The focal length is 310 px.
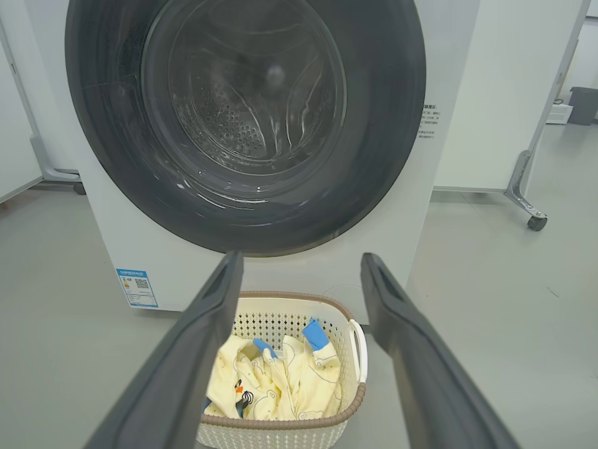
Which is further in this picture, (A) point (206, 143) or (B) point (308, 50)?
(A) point (206, 143)

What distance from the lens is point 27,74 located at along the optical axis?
3.344 feet

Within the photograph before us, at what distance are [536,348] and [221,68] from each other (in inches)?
31.37

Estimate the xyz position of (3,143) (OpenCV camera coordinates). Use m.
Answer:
(-1.002, -0.273, 0.998)

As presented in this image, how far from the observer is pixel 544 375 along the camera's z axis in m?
0.576

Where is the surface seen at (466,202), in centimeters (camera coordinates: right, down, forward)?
(65.4, -8.3, 119.0)

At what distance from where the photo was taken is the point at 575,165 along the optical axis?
5.283 ft

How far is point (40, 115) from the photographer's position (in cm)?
109.5

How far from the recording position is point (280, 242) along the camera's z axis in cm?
49.3

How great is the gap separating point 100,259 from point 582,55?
3.900m

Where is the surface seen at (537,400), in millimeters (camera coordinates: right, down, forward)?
(422, 312, 534)

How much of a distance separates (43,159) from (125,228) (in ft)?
3.105

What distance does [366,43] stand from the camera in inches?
13.92

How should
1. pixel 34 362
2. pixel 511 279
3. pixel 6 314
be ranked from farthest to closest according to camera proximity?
1. pixel 511 279
2. pixel 6 314
3. pixel 34 362

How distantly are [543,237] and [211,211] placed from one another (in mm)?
1063

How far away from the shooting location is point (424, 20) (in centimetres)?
35.2

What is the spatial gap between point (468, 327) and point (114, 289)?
0.827m

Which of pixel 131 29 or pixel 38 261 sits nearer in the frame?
pixel 131 29

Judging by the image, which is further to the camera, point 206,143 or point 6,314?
point 6,314

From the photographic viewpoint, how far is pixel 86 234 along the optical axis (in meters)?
0.950

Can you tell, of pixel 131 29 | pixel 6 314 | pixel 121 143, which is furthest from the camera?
pixel 6 314

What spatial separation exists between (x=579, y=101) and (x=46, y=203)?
3.896 m

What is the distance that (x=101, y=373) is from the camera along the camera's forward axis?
1.844ft
